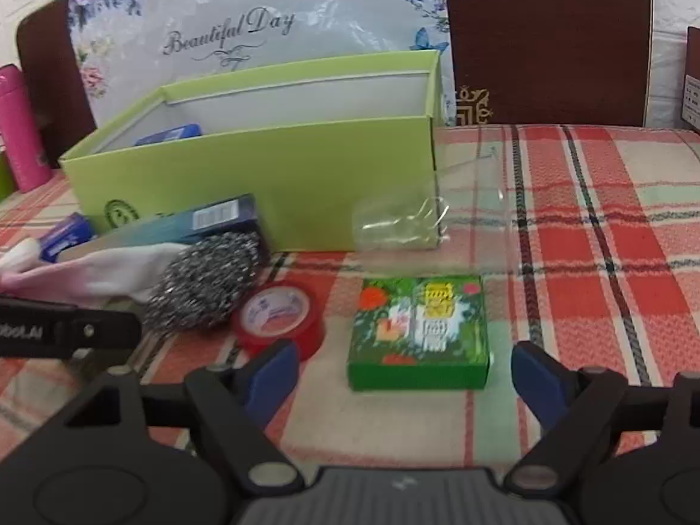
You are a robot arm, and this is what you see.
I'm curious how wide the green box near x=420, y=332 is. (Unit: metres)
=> It measures about 0.060 metres.
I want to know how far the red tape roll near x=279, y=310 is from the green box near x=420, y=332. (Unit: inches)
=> 2.8 inches
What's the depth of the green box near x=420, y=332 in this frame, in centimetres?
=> Around 19.6 centimetres.
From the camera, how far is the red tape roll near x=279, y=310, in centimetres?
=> It's roughly 21.5 centimetres from the lens.
